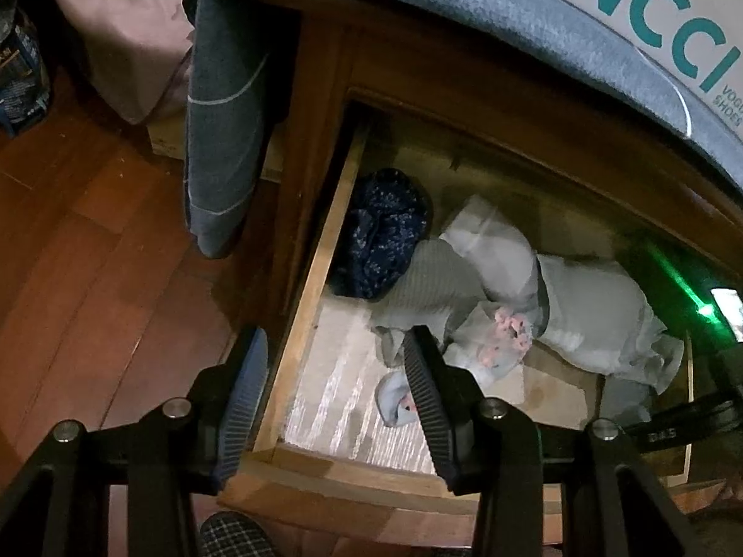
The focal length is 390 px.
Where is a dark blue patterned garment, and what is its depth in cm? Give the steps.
Pixel: (384, 229)
Edge pixels: (365, 299), (402, 171)
Apparent span = √((402 − 365)² + (299 − 171)²) = 133 px
True span ≈ 10.0 cm
Distance = focal length × true span / apparent span = 390 × 10.0 / 133 = 29.3 cm
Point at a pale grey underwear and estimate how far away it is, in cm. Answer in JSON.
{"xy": [599, 317], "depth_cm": 24.2}
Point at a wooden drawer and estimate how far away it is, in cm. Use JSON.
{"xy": [305, 292], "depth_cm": 21.2}
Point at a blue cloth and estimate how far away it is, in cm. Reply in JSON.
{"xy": [227, 123], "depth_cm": 19.5}
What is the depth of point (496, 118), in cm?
17.8
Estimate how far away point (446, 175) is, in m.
0.36
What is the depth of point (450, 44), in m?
0.13
